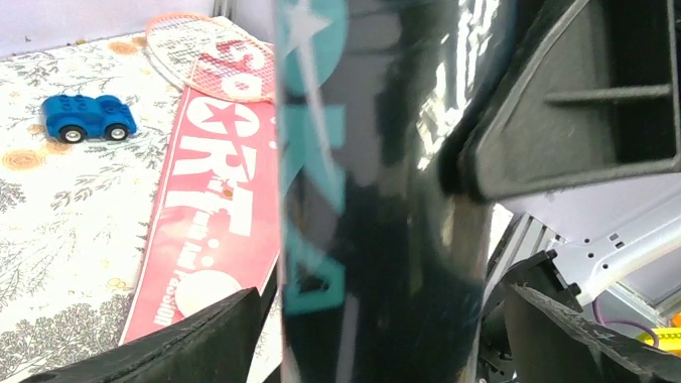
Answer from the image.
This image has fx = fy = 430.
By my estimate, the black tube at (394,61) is 9.2 centimetres from the camera.
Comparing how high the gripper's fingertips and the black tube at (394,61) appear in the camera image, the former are lower.
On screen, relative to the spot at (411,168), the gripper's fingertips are lower.
